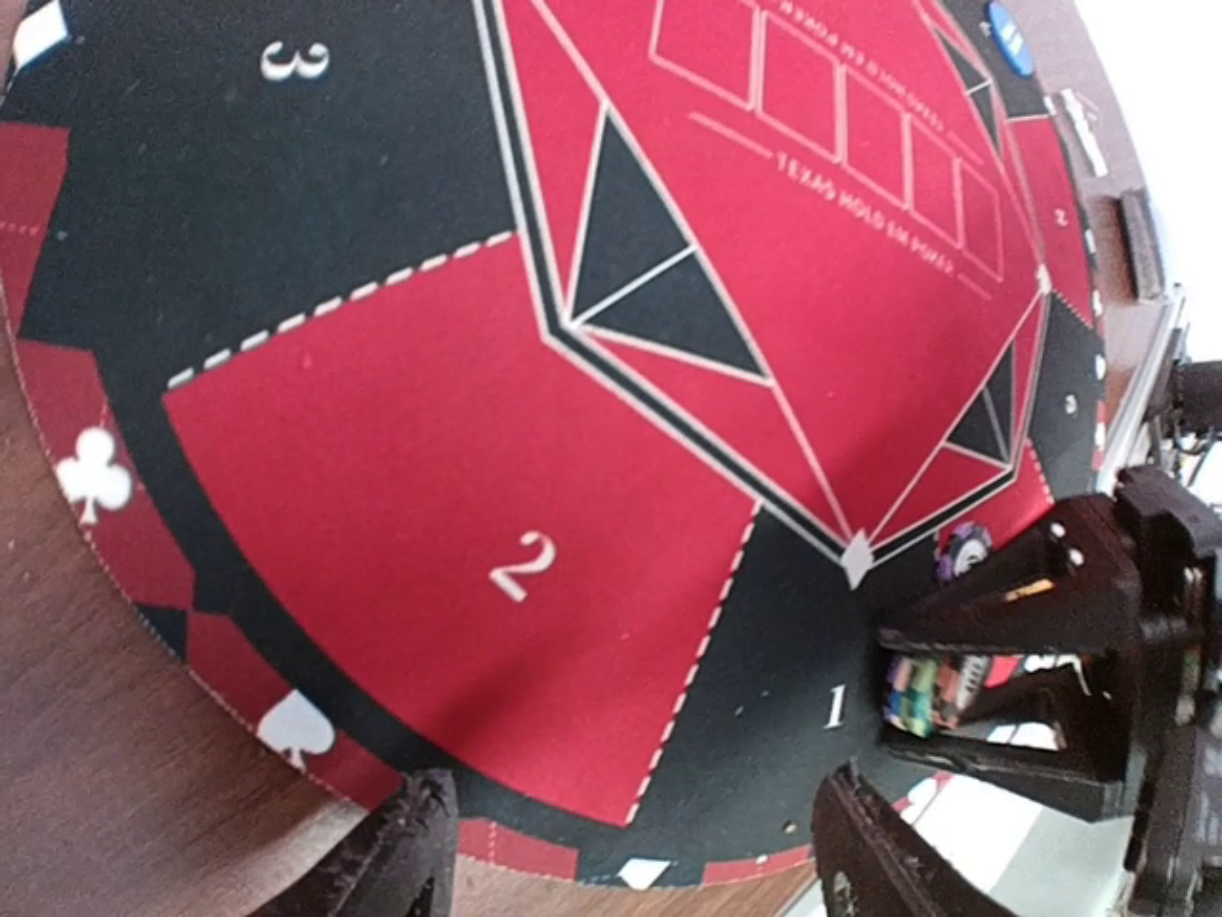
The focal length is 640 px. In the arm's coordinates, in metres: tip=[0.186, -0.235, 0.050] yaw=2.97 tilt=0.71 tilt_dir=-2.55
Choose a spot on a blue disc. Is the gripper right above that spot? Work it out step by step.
Blue disc: at (1007, 37)
Going straight down, the gripper lands at: (534, 728)
Gap right in the picture: about 0.273 m
Gap up in the picture: about 0.308 m
Picture right, in the arm's axes = (cos(yaw), sin(yaw)) = (cos(2.97), sin(2.97)) = (-0.985, 0.171)
Picture up, in the arm's axes = (-sin(yaw), cos(yaw)) = (-0.171, -0.985)
Move = gap right * picture right + gap up * picture up = 0.273 * (-0.985, 0.171) + 0.308 * (-0.171, -0.985) = (-0.322, -0.257) m
New position = tip + move = (0.186, -0.235) + (-0.322, -0.257) = (-0.136, -0.492) m
Length of the move = sqrt((-0.322)^2 + (-0.257)^2) = 0.412 m
Lined up (within 0.02 m)? 0.412 >= 0.02, so no
